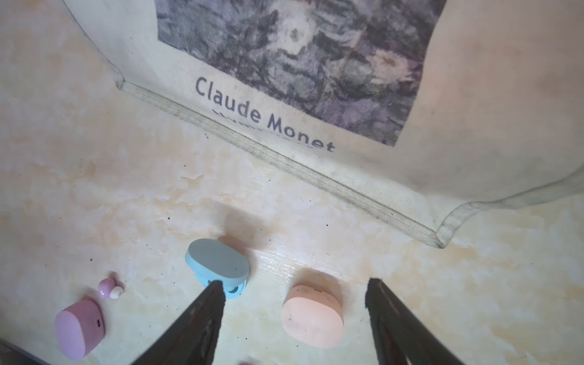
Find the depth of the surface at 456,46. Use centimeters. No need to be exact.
11
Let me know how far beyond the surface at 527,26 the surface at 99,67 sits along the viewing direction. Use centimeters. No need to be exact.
12
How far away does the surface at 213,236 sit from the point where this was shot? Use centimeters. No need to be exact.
23
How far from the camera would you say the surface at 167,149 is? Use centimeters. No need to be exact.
23
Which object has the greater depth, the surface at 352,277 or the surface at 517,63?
surface at 352,277
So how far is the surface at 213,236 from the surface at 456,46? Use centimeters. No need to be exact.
25
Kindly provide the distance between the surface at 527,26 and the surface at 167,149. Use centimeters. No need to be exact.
30
